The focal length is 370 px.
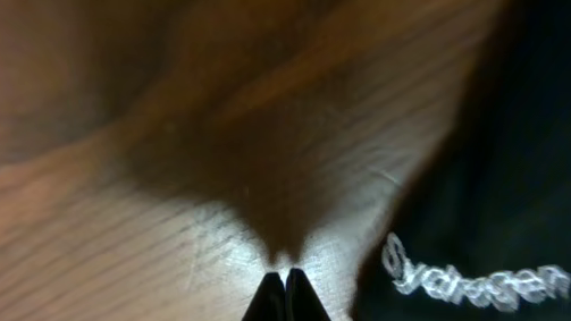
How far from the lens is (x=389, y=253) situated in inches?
3.94

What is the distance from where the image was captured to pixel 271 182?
90mm

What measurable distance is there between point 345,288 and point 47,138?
86 mm

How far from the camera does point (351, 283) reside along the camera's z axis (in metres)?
0.104

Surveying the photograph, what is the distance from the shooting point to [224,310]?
10.7 cm

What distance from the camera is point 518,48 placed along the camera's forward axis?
78 millimetres

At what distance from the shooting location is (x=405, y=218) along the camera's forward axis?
96 mm

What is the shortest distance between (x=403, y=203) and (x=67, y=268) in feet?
0.304

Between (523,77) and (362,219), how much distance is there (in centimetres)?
4.9

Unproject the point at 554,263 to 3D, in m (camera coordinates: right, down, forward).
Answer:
(0.075, 0.029, 0.102)

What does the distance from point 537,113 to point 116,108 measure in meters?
0.096

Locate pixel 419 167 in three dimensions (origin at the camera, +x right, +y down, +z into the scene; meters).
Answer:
(0.032, 0.002, 0.089)

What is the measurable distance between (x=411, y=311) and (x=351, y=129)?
0.197ft

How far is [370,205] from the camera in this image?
9.4cm

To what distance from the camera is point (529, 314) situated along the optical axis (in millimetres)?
109

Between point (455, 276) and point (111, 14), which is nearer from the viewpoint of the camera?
point (111, 14)

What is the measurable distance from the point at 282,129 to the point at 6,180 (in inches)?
2.71

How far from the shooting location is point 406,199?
0.093m

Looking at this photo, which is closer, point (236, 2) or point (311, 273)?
point (236, 2)

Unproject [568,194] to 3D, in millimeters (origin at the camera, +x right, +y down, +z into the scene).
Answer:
(71, 9, 93)

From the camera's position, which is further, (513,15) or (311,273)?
(311,273)
